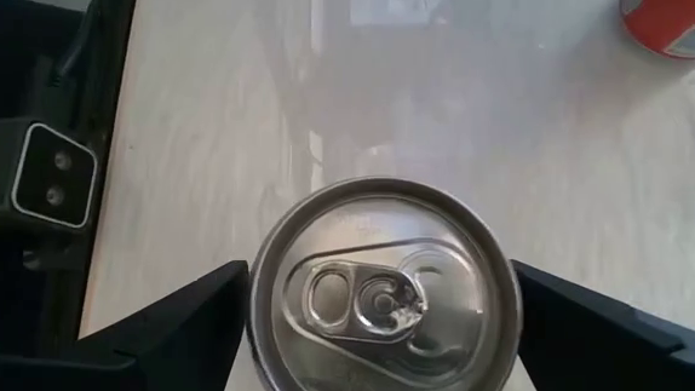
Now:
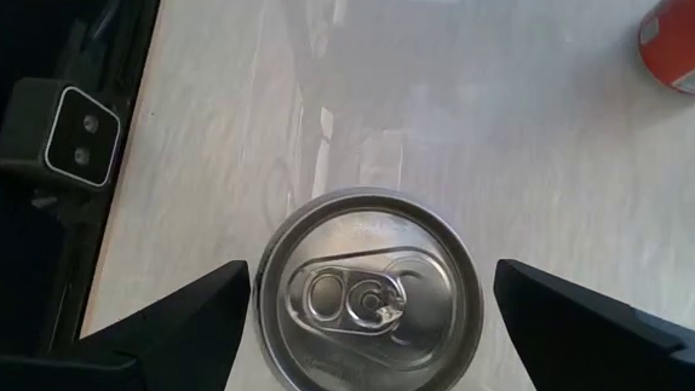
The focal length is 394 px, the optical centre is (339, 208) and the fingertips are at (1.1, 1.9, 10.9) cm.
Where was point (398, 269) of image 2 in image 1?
[415, 264]
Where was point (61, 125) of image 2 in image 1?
[28, 164]
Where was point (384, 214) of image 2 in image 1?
[394, 202]
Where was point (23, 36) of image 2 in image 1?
out of view
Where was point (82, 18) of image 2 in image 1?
[47, 54]
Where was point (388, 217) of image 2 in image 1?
[399, 205]
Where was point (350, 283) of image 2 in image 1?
[359, 282]
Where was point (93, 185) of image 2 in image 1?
[71, 227]
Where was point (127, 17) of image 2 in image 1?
[98, 51]
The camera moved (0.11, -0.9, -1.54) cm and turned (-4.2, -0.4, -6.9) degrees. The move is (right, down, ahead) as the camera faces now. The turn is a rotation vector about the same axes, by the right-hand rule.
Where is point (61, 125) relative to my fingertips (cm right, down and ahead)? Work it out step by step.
Same point in image 1: (28, 164)
Lens distortion: small
Corrected for the turn = (28, 164) rotated by (4.2, 0.4, 6.9) degrees = (37, 97)
Disparity in y = 97 − 125 = -28 px
Pixels from centre = 97 − 208 = -111 px
Depth = (focal length × move down − pixels from centre × move ahead) ÷ disparity = (394 × (-0.9) − (-111) × (-1.54)) ÷ (-28) = (-354.6 − 170.94) ÷ (-28) = -525.54 ÷ (-28) = 18.8 cm
Right of the camera ≈ -13.5 cm
Down from the camera ≈ -4.1 cm
Offset = (right, down, depth) − fingertips = (-13.5, -4.1, 18.8) − (1.1, 1.9, 10.9) = (-14.6, -6.0, 7.9) cm
Is that point where the fingertips would close? no
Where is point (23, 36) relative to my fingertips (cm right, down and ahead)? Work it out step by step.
Same point in image 1: out of view, so can't triangulate
Depth by eye ≈ 23.5 cm
Right of the camera ≈ -19.1 cm
Down from the camera ≈ -10.4 cm
Offset = (right, down, depth) − fingertips = (-19.1, -10.4, 23.5) − (1.1, 1.9, 10.9) = (-20.2, -12.3, 12.6) cm
Is that point where the fingertips would close? no
